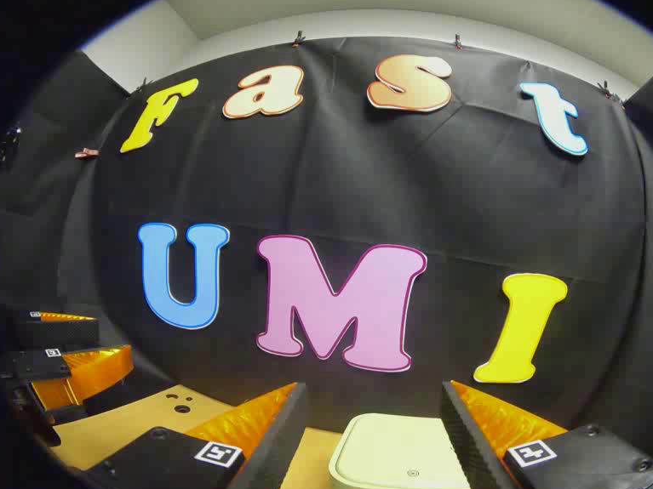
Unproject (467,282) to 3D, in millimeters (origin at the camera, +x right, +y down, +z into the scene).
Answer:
(264, 78, 465)

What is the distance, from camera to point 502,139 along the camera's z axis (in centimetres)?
45.5

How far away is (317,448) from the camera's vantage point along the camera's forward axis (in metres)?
0.505

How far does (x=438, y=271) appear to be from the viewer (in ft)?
1.582

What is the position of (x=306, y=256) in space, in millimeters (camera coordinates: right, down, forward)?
(-41, 26, 549)

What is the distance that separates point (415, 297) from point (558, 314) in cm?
32.0

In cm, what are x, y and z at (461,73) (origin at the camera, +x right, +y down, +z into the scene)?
(29.0, -48.6, 48.4)

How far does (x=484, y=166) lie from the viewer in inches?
18.25

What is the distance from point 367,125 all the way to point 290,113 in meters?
0.187

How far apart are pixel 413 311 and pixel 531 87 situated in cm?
71.3

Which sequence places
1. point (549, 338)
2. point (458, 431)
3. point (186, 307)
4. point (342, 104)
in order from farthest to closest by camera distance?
point (186, 307) > point (342, 104) > point (549, 338) > point (458, 431)

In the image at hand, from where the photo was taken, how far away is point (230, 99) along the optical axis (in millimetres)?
630

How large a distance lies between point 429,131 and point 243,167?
16.31 inches

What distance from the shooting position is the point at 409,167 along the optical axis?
0.506m

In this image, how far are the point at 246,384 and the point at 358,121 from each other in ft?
2.539

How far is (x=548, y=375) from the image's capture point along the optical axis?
0.401 m

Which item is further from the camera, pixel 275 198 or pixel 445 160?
pixel 275 198

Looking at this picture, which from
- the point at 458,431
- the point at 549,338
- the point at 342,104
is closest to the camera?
the point at 458,431

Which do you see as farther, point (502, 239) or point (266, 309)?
point (266, 309)

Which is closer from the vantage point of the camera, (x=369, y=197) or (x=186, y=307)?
(x=369, y=197)

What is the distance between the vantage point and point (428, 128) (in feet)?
1.628

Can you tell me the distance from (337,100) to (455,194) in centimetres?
36.0

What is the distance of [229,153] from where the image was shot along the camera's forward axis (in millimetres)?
612
